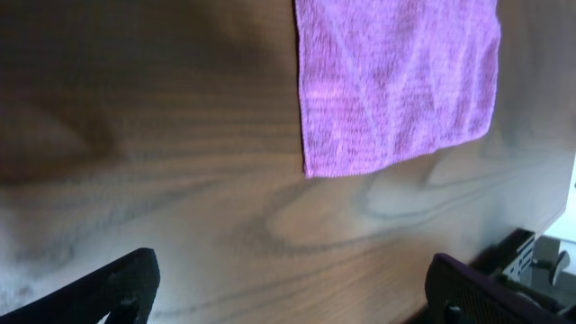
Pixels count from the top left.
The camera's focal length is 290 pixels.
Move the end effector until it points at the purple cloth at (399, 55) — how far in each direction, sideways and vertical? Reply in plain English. I'd say 8.4 centimeters to the right and 4.8 centimeters up.
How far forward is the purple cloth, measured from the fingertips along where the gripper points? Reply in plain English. That'd be 16.8 centimeters.
